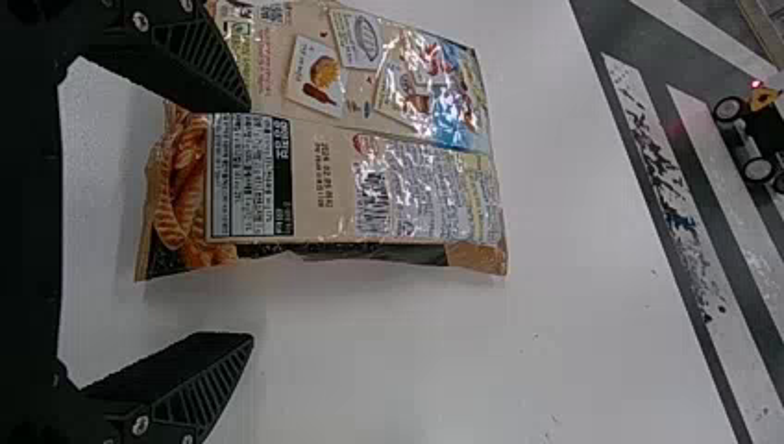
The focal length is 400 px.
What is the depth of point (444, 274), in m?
0.261
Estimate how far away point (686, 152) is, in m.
2.505
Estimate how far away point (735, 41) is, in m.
4.387
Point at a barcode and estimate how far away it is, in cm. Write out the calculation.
Position in the image: (370, 180)
Opposite edges: (373, 172), (373, 235)
Size in pixels = 235 − 172 = 63 px
True size ≈ 3.4 cm
Distance = focal length × true size / size in pixels = 400 × 3.4 / 63 = 21.6 cm
